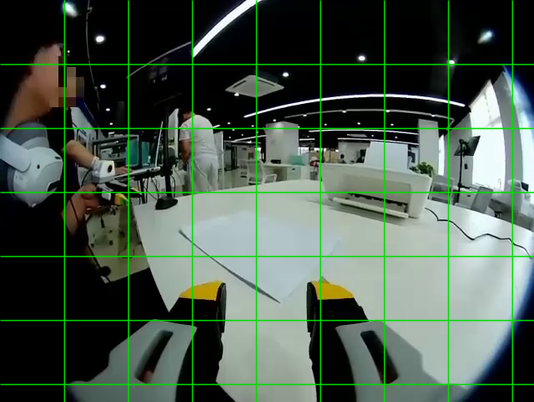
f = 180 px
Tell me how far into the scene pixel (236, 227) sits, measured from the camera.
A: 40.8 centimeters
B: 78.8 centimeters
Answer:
A
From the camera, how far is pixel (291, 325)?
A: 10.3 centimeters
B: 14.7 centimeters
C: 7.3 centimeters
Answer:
B
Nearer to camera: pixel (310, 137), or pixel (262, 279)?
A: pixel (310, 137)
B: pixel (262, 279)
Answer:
B
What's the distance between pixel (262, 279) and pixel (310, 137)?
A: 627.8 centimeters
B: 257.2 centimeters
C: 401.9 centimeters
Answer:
A
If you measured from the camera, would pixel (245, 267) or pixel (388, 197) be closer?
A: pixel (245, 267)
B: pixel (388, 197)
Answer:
A
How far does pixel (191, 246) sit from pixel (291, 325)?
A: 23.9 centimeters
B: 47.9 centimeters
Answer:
A
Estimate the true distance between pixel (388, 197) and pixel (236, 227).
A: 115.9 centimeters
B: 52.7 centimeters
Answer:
B
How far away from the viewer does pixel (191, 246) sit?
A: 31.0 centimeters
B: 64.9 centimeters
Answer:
A
